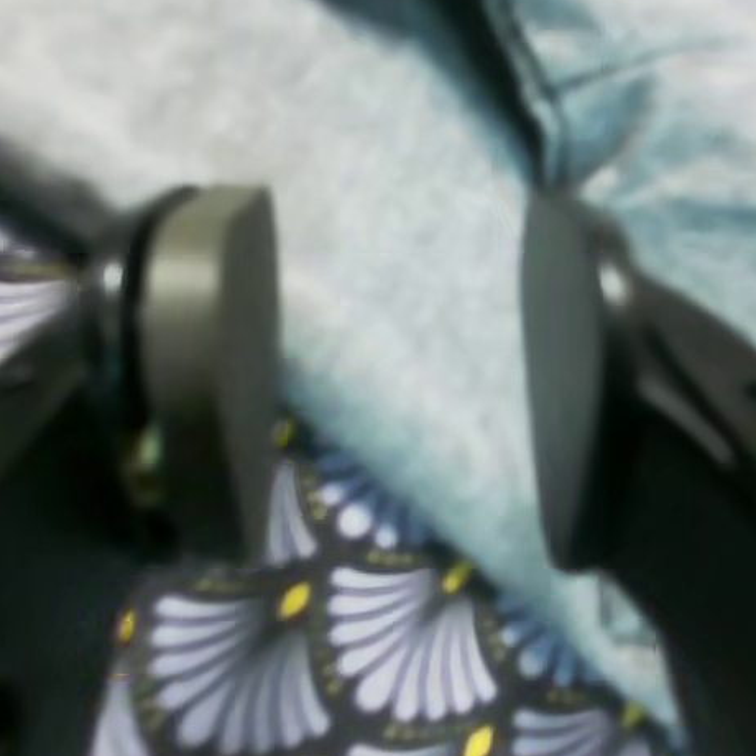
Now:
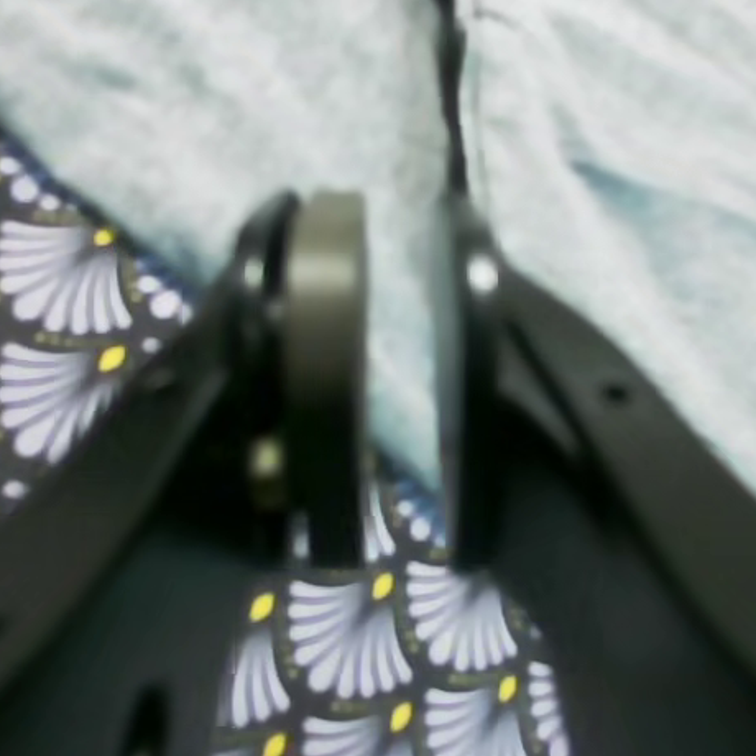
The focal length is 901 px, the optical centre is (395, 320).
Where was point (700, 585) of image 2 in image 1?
on the gripper
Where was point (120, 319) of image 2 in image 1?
hidden
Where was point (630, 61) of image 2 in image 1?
out of view
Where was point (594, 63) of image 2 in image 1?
out of view
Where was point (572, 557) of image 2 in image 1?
on the gripper
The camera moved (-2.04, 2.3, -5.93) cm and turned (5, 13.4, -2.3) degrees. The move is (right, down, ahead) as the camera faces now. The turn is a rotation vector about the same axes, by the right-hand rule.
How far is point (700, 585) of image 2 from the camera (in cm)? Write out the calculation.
Match in image 1: it moves with the camera, so can't triangulate
Depth ≈ 6.1 cm
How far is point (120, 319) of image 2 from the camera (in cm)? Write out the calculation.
Match in image 1: hidden, so can't triangulate
Depth ≈ 19.4 cm
